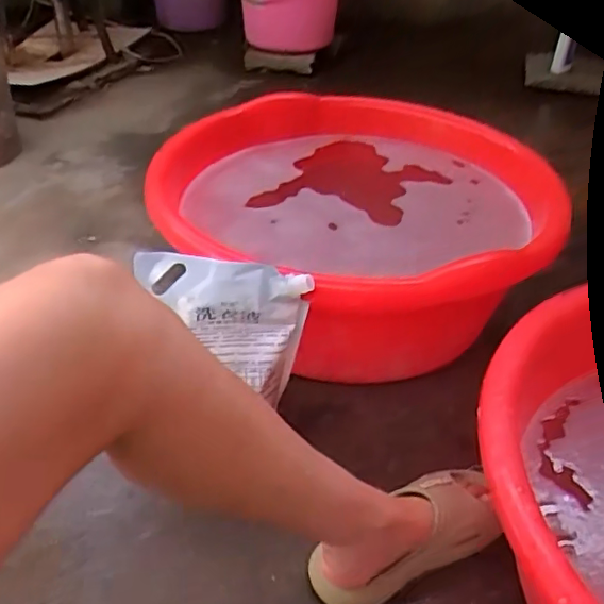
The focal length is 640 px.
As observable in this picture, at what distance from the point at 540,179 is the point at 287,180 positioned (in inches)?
15.33

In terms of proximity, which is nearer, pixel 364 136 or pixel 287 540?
pixel 287 540

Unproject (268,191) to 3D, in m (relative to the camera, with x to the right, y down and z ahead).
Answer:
(-0.052, -0.172, 1.002)

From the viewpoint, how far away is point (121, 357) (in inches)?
14.63

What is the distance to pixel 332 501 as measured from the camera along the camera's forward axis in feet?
1.78

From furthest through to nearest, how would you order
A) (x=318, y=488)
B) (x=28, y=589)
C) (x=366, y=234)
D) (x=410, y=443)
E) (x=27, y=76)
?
(x=27, y=76) > (x=366, y=234) > (x=410, y=443) > (x=28, y=589) > (x=318, y=488)

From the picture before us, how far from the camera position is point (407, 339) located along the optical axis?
838 mm

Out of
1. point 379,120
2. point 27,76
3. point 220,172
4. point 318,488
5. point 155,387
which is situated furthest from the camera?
point 27,76

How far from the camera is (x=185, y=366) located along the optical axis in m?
0.42

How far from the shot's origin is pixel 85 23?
2.13 m

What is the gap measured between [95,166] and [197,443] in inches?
42.63

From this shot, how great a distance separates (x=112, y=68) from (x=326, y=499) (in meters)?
1.64

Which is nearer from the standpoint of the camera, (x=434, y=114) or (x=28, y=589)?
(x=28, y=589)

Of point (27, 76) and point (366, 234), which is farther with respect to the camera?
point (27, 76)

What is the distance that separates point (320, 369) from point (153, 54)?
1422mm

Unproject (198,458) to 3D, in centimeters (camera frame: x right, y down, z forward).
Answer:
(-7.2, 10.9, 44.6)

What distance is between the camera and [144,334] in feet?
1.26

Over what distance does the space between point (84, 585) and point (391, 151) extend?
2.675 feet

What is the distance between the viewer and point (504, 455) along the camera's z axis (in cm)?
55.7

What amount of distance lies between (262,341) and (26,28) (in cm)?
199.4

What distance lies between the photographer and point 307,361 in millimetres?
842

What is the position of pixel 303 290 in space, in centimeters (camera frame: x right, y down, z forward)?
(0.2, -1.2, 68.4)

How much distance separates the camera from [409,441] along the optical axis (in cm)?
81.5
